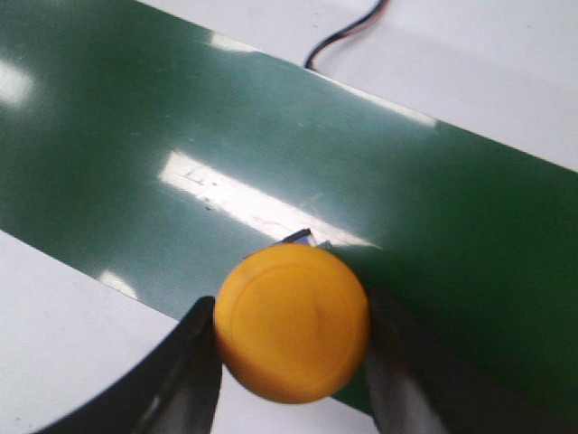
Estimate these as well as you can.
- How far is pixel x=499, y=357 from me, looking through this camera?
[A] 0.198 m [B] 1.787 m [C] 0.412 m [D] 0.858 m
- [A]
- How far is the cap at x=293, y=322 from me, looking through this camera?
[A] 0.095 m [B] 0.049 m
- [A]
- How far is pixel x=564, y=259 from me, looking through this camera?
[A] 0.198 m [B] 0.118 m [C] 0.042 m [D] 0.071 m
- [A]
- How far is pixel x=396, y=320 from me, looking through this camera?
[A] 0.010 m [B] 0.021 m [C] 0.045 m [D] 0.096 m
- [D]
- How far is pixel x=290, y=97 from me, looking through this camera?
[A] 0.061 m [B] 0.428 m [C] 0.117 m [D] 0.224 m
- [D]
- How far is pixel x=435, y=37 from me, looking through this camera?
[A] 0.544 m [B] 0.289 m [C] 1.023 m
- [B]
- I'd like the distance from the camera to pixel x=458, y=251.
[A] 0.205 m [B] 0.406 m
- [A]
